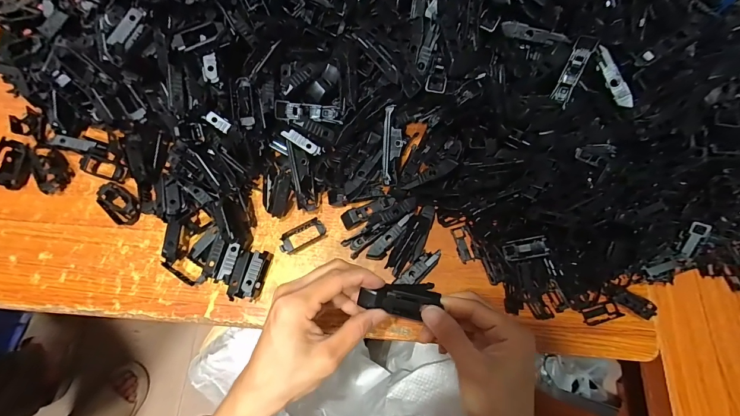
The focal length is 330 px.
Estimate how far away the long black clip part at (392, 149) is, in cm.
35.1
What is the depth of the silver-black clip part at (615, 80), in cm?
31.7
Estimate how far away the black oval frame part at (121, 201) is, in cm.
36.2
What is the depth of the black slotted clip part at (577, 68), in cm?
32.8
